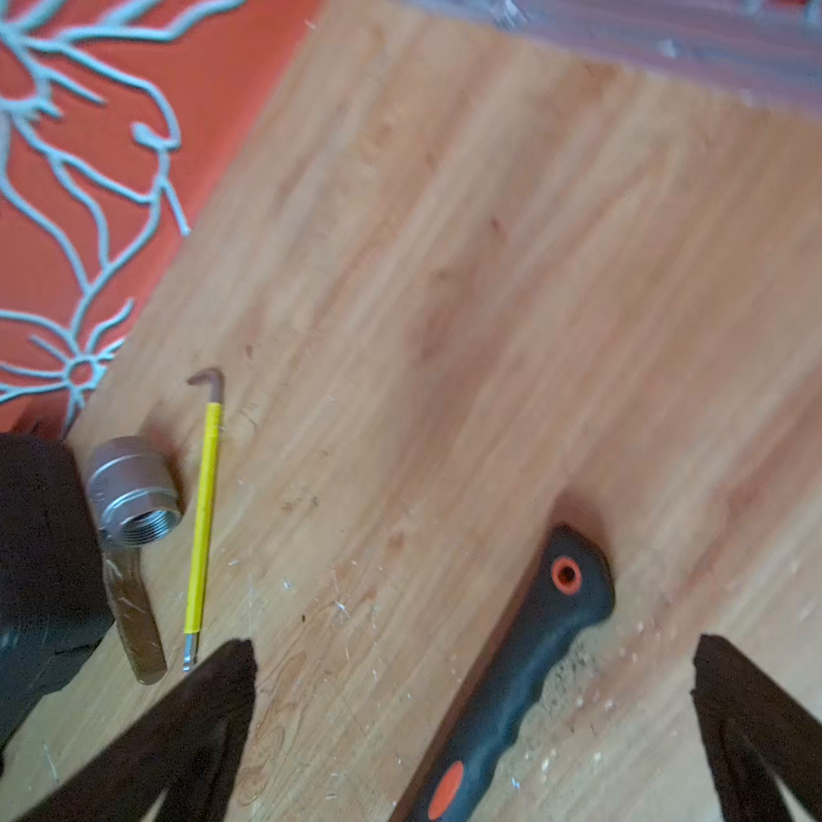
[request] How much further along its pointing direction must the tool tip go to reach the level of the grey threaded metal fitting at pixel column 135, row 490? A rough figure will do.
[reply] 18 cm
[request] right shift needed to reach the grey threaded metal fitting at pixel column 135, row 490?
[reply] No
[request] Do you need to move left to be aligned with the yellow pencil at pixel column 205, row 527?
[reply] Yes
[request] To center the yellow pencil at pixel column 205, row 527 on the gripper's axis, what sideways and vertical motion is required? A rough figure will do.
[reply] 18 cm to the left and 12 cm down
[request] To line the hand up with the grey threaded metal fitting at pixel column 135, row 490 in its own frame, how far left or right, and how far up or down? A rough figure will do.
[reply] 22 cm to the left and 10 cm down
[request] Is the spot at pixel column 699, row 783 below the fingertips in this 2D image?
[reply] Yes
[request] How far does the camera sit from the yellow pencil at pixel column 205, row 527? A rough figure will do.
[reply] 31 cm
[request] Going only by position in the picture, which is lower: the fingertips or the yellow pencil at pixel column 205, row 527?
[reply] The fingertips
